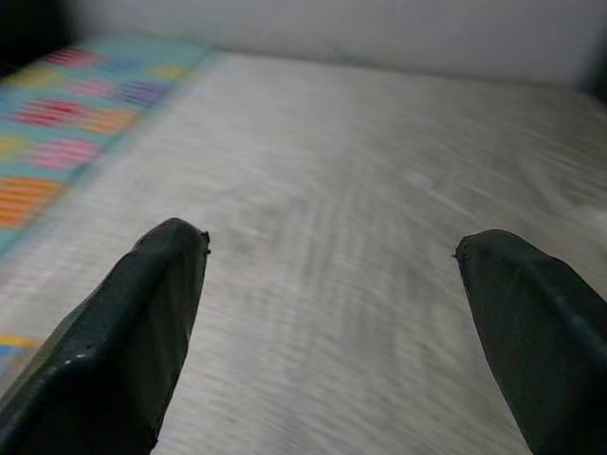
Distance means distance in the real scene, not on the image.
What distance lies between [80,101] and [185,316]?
3.632 feet

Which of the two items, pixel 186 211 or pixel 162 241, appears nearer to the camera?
pixel 162 241

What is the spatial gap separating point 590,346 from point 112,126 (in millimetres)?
1028

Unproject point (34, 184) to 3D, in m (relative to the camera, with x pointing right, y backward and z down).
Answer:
(-0.516, -0.741, -0.076)

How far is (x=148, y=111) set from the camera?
98.6cm

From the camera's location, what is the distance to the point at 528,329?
73 mm

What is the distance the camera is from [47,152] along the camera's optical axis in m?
0.829

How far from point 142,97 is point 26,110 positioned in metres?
0.269

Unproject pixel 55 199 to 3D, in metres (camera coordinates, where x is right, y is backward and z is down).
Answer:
(-0.455, -0.709, -0.045)

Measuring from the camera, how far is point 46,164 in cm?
79.6

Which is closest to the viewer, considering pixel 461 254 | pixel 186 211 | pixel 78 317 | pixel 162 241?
pixel 78 317

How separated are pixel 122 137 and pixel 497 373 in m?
0.958

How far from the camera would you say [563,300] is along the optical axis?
0.066 m

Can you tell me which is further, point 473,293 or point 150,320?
point 473,293

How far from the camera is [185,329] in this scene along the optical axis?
0.087 metres

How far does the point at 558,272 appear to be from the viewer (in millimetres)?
73

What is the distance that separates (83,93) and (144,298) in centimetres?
116.3

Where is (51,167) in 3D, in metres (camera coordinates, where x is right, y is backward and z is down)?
(-0.514, -0.788, -0.115)

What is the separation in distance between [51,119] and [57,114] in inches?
1.04

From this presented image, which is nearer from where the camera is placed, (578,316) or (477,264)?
(578,316)

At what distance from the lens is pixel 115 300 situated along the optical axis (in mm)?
63

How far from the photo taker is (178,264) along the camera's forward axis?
3.12 inches

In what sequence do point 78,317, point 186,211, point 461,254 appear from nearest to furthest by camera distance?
point 78,317
point 461,254
point 186,211
